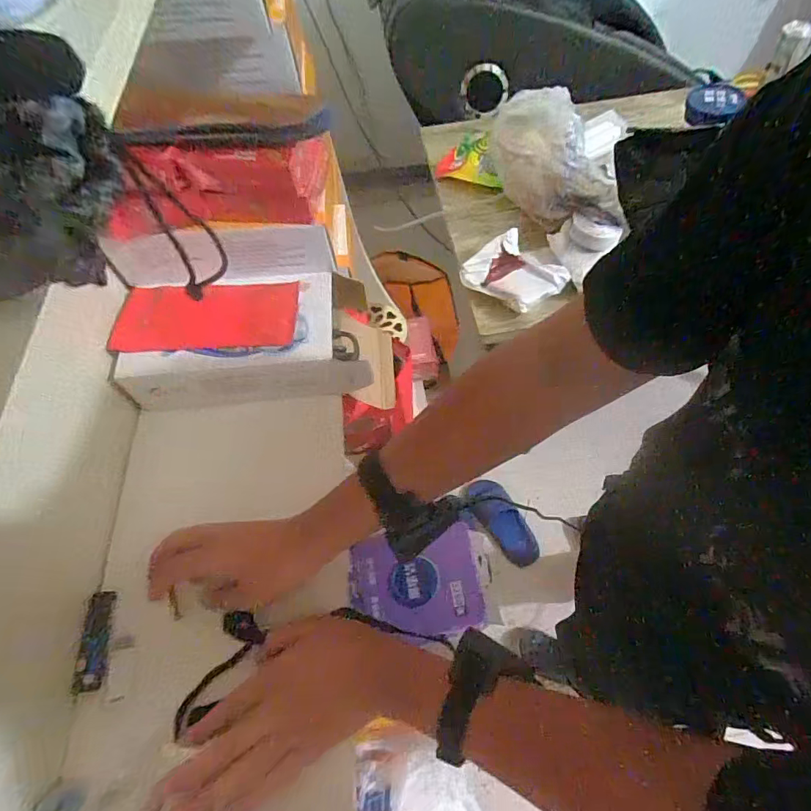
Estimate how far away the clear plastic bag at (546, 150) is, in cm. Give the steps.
Opposite edges: (546, 87), (616, 222)
Real span ≈ 27.4 cm
Span in the image = √((616 - 546)² + (222 - 87)²) = 152 px
Focal length ≈ 470 px
Depth = focal length · real span / span in the image = 470 · 27.4 / 152 = 84.7 cm
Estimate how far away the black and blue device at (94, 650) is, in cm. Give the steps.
Opposite edges: (102, 590), (87, 694)
Real span ≈ 9.1 cm
Span in the image = √((102 - 87)² + (694 - 590)²) = 105 px
Depth = focal length · real span / span in the image = 470 · 9.1 / 105 = 40.7 cm
